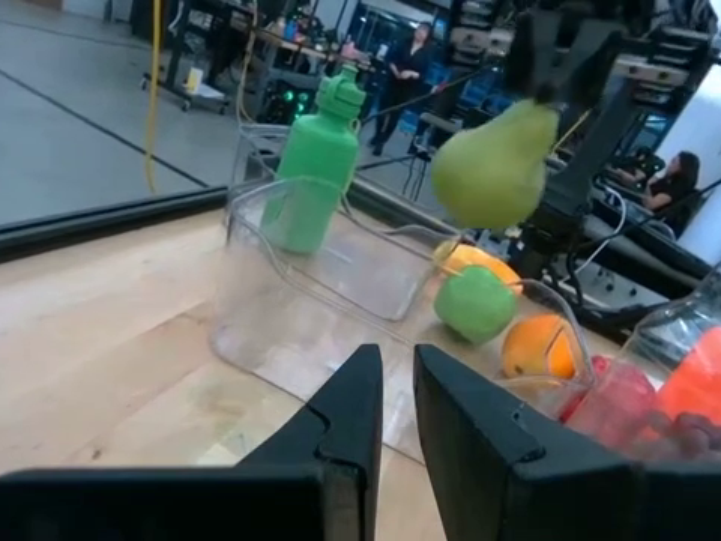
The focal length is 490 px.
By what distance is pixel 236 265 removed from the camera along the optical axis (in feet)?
1.039

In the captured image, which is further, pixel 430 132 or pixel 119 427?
pixel 430 132

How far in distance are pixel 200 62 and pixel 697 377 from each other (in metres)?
4.496

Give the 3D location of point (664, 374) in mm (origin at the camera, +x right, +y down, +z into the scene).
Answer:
(152, 52, 243)

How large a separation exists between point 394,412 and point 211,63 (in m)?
4.351

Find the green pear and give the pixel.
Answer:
(493, 161)

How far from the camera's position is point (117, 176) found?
7.777 feet

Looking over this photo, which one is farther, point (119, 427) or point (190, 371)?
point (190, 371)

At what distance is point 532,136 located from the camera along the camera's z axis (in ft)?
1.061

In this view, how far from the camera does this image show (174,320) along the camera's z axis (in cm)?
36.9

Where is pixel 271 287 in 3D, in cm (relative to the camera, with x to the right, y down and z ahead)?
(-5.7, 1.1, 31.0)

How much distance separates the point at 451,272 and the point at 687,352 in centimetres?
27.7

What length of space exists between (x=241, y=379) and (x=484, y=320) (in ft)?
0.827

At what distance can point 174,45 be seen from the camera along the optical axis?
157.32 inches

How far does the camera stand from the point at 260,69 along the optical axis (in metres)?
4.155

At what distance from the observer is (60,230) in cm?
39.2

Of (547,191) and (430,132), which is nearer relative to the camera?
(547,191)

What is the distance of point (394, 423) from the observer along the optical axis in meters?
0.363
